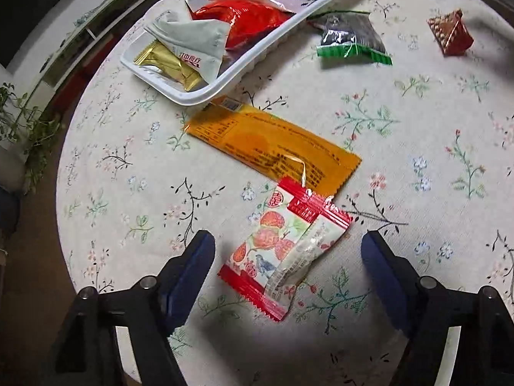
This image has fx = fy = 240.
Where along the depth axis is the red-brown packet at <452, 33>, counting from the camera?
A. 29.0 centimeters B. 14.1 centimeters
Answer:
B. 14.1 centimeters
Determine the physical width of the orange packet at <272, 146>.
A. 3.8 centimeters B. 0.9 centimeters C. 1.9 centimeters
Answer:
A. 3.8 centimeters
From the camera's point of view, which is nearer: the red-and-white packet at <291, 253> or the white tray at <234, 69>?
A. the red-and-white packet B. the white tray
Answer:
A. the red-and-white packet
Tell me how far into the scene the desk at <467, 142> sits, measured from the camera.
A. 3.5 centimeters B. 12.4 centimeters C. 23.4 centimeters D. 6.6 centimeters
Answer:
B. 12.4 centimeters
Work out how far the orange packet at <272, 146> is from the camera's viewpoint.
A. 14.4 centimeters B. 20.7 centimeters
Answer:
A. 14.4 centimeters
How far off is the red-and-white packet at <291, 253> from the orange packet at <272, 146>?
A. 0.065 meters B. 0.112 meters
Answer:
A. 0.065 meters
